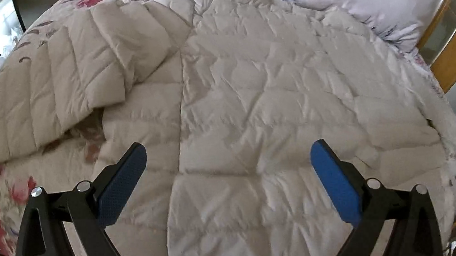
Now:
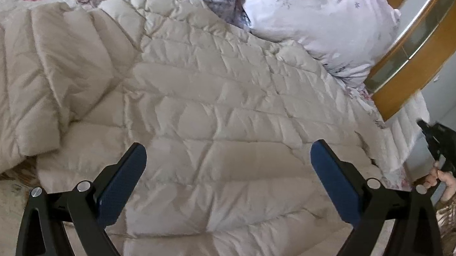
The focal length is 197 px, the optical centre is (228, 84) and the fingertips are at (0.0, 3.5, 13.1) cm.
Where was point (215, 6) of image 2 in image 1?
out of view
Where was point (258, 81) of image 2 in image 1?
[306, 43]
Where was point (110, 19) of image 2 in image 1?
[162, 6]
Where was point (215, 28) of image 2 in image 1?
[259, 2]
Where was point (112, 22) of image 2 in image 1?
[164, 8]
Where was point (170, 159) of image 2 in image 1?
[223, 104]
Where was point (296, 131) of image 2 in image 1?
[345, 84]
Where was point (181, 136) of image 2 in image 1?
[233, 86]
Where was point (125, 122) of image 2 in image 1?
[183, 79]
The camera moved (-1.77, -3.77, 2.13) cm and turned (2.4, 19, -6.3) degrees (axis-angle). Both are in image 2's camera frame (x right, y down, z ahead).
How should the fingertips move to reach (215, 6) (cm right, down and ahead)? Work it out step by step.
Match in image 1: out of view, so can't triangulate
Depth ≈ 33.3 cm
Right of the camera ≈ -2.4 cm
Down from the camera ≈ -14.0 cm
From the fingertips = (right, down, depth) − fingertips = (-2.4, -14.0, 33.3) − (0.0, 3.5, 13.1) = (-2.4, -17.5, 20.2) cm
Between the fingers? no
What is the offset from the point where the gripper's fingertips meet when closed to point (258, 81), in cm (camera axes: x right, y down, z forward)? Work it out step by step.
Match in image 1: (306, 43)
Lens distortion: too large to triangulate
Depth ≈ 27.1 cm
Right of the camera = (x − centre x) × depth / focal length = (258 − 228) × 27.1 / 197 = 4.1 cm
Down from the camera = (y − centre y) × depth / focal length = (81 − 84) × 27.1 / 197 = -0.4 cm
From the fingertips = (right, down, depth) − fingertips = (4.1, -0.4, 27.1) − (0.0, 3.5, 13.1) = (4.1, -3.9, 14.0) cm
Between the fingers? no
